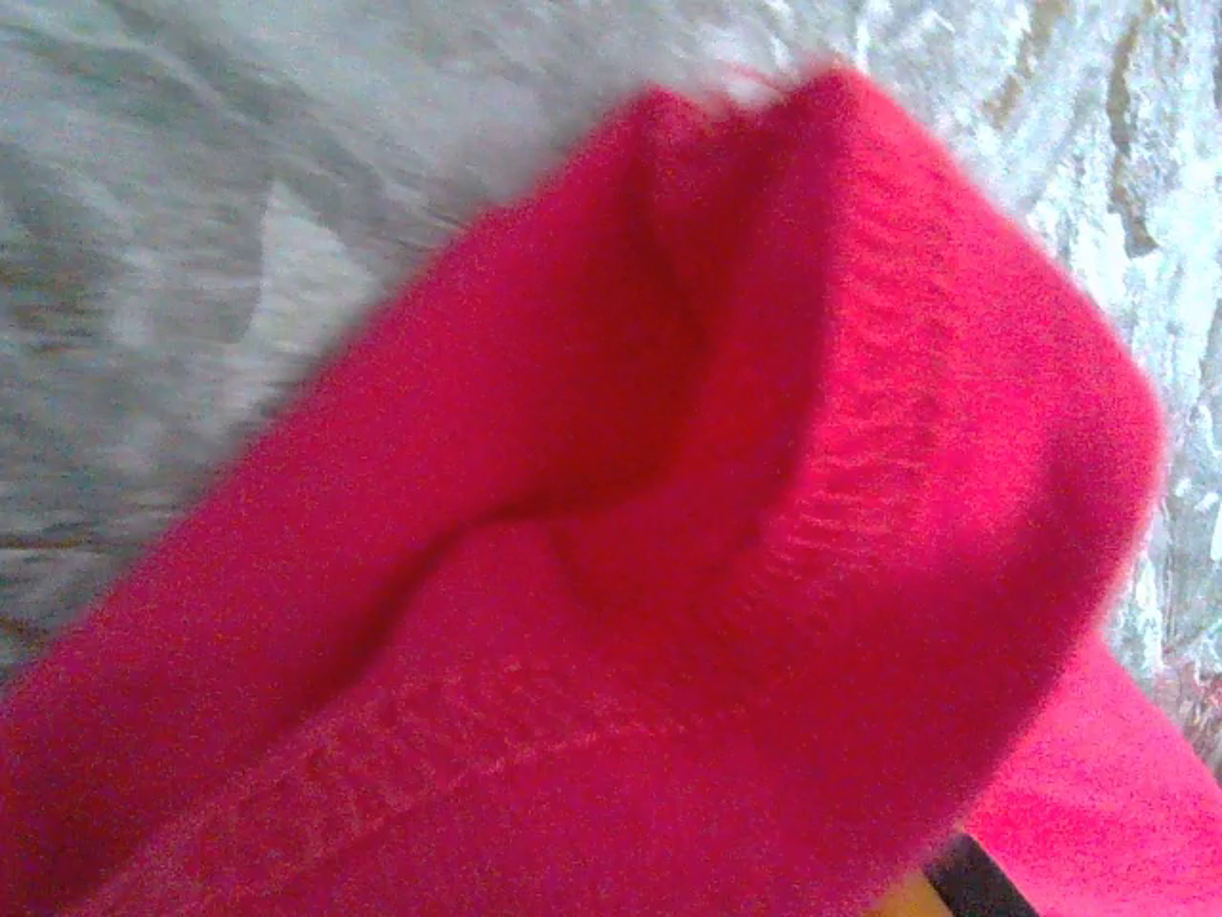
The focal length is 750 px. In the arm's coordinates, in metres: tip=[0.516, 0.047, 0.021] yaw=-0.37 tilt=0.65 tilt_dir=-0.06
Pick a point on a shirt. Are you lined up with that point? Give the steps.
Shirt: at (631, 575)
Spot straight below the gripper: (621, 733)
Offset right in the picture ≈ -0.004 m
Offset up in the picture ≈ 0.024 m
Picture right, in the arm's axes = (cos(yaw), sin(yaw)) = (cos(-0.37), sin(-0.37)) = (0.932, -0.362)
Picture up, in the arm's axes = (-sin(yaw), cos(yaw)) = (0.362, 0.932)
Move = offset right · picture right + offset up · picture up = -0.004 · (0.932, -0.362) + 0.024 · (0.362, 0.932) = (0.005, 0.024) m
New position = tip + move = (0.516, 0.047) + (0.005, 0.024) = (0.521, 0.071) m
Distance to move = √(0.005² + 0.024²) = 0.025 m
Lined up (within 0.02 m)? 0.025 ≥ 0.02, so no
